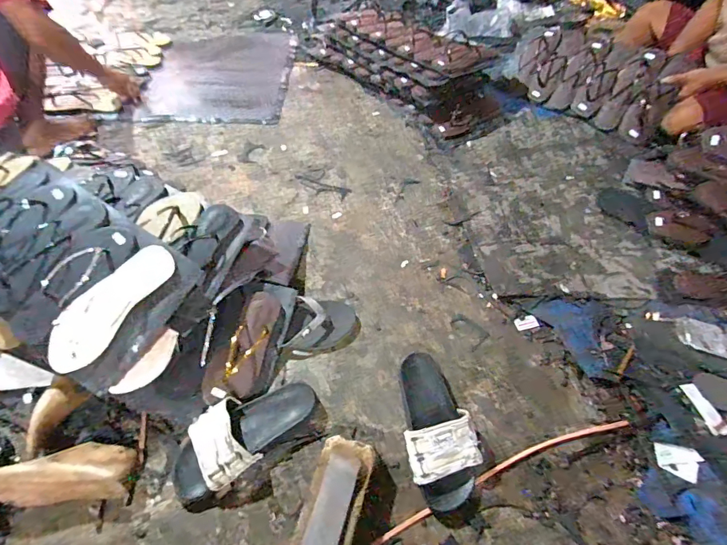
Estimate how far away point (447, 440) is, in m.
0.688
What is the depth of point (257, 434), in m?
0.693
